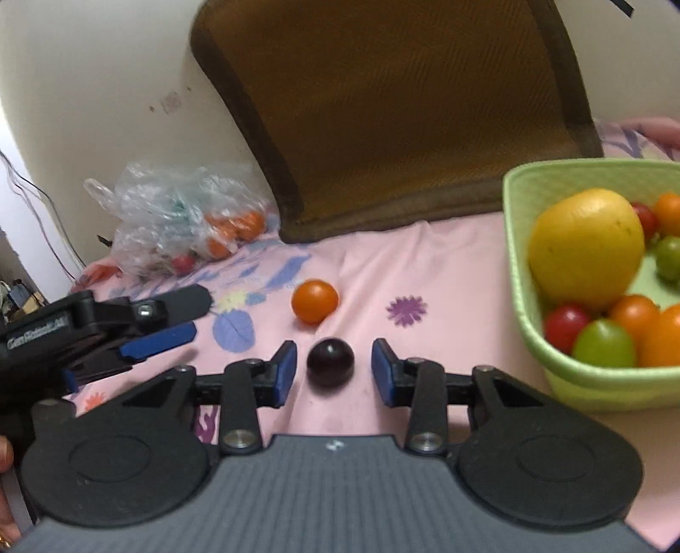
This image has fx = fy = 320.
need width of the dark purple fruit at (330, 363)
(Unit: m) 0.024 m
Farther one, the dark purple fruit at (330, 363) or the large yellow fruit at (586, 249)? the dark purple fruit
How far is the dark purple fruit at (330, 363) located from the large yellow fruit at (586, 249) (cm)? 13.3 cm
